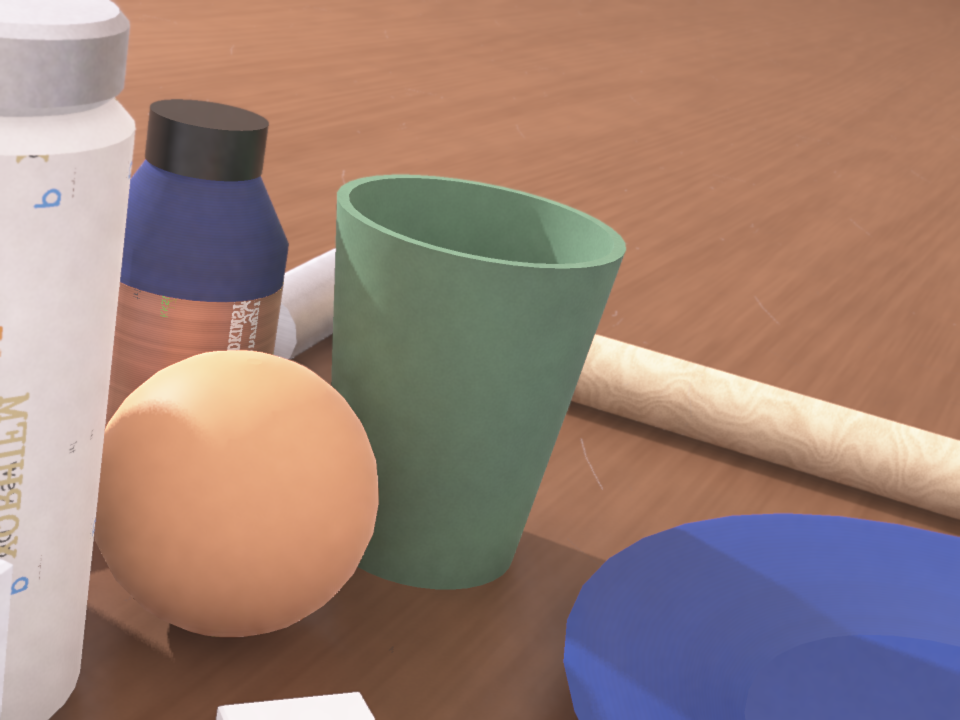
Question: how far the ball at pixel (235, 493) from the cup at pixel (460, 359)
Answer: The cup at pixel (460, 359) lies at a distance from the ball at pixel (235, 493) of about 68 mm.

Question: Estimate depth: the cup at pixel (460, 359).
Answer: From where the picture was taken, the cup at pixel (460, 359) is about 337 mm away.

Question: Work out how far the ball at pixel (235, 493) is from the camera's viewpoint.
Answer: In camera coordinates, the ball at pixel (235, 493) has a depth of 296 mm.

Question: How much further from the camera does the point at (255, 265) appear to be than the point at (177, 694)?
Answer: From the viewpoint, the point at (255, 265) is farther than the point at (177, 694) by approximately 54 mm.

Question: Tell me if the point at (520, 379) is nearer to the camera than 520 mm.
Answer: Yep.

